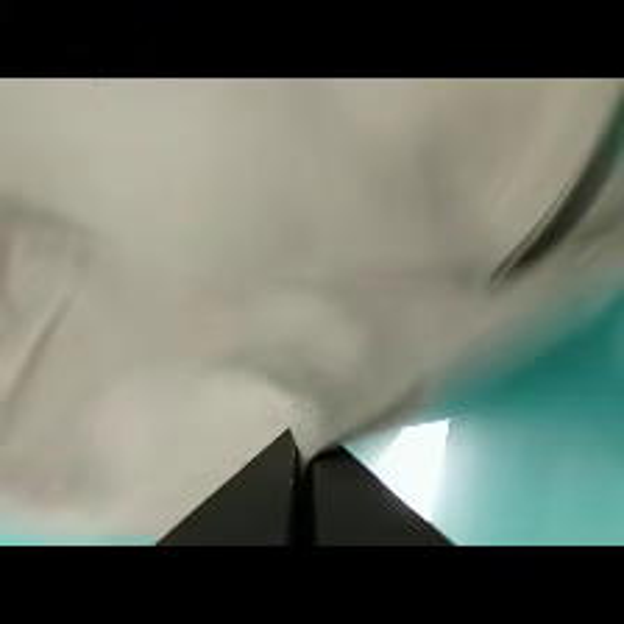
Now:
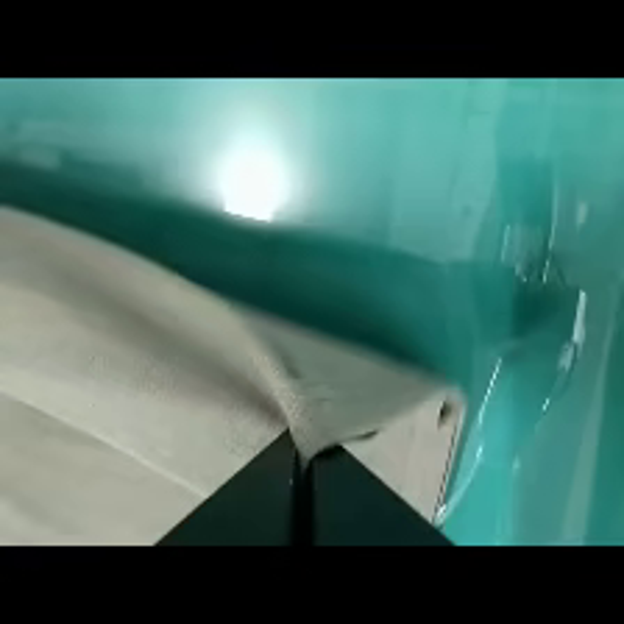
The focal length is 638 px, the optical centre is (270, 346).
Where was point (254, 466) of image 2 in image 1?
on the gripper
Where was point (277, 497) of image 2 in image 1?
on the gripper
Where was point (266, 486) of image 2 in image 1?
on the gripper
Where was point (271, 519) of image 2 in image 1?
on the gripper
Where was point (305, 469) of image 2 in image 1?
on the gripper
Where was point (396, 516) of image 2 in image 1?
on the gripper
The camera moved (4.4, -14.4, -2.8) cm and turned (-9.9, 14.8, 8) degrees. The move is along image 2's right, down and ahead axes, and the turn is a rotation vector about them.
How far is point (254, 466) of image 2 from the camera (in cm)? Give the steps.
Match in image 1: it moves with the camera, so can't triangulate
Estimated depth ≈ 13.8 cm
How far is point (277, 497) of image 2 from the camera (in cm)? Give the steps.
Match in image 1: it moves with the camera, so can't triangulate
Estimated depth ≈ 12.3 cm
